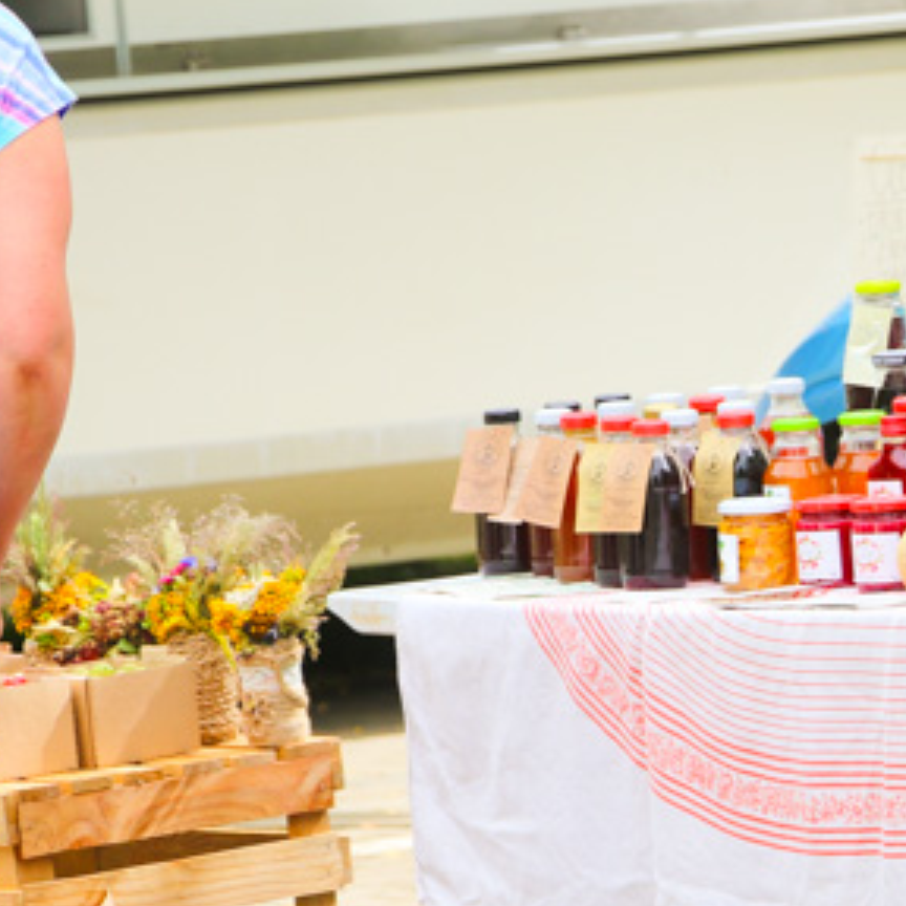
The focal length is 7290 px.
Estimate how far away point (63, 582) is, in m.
11.03
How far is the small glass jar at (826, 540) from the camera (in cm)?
889.8
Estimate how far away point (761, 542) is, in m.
9.03
